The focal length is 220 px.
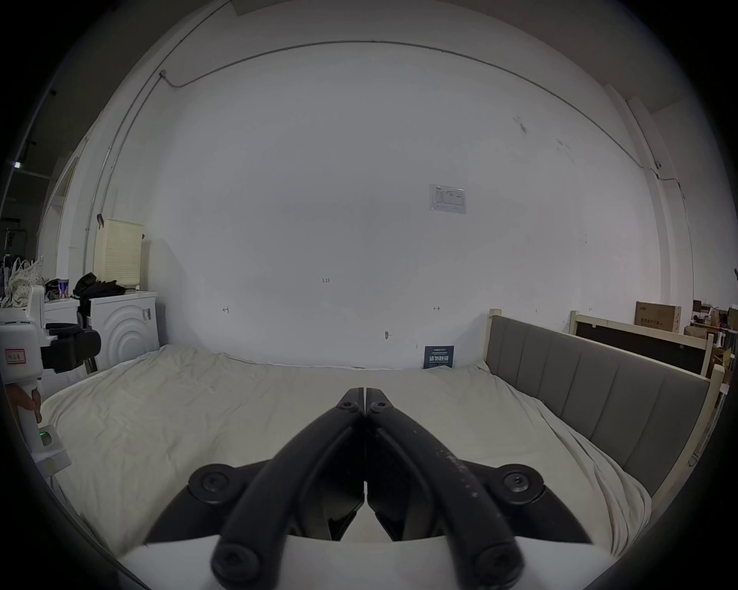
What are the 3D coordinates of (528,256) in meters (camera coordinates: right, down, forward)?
(1.043, -0.255, 1.170)

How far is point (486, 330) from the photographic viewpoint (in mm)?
1142

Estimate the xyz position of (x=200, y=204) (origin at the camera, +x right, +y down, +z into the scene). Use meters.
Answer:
(-1.154, -0.624, 1.116)

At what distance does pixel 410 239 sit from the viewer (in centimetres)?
115.6

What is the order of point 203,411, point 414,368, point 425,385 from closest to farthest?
point 203,411 → point 425,385 → point 414,368

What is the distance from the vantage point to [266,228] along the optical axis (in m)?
1.14

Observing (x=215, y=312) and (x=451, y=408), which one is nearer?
(x=451, y=408)

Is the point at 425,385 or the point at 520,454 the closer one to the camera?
the point at 520,454

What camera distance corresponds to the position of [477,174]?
1.14m

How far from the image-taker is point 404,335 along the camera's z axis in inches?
46.56

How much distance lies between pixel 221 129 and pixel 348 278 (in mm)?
1552

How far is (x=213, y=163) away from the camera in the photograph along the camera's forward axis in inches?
43.22

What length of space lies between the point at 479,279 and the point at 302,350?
3.613 ft

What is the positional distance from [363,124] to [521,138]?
1222 mm

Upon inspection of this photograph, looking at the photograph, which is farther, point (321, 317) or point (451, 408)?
point (321, 317)

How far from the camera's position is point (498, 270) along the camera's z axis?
3.846 feet

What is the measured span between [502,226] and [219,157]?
1.96m

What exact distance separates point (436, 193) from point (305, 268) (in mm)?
858

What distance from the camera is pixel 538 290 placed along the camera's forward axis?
1.18m

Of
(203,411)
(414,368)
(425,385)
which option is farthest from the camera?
(414,368)

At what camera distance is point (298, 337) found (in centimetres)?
117.1

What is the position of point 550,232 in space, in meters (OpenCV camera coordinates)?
(1.288, -0.449, 1.162)

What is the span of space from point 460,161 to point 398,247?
0.72 meters
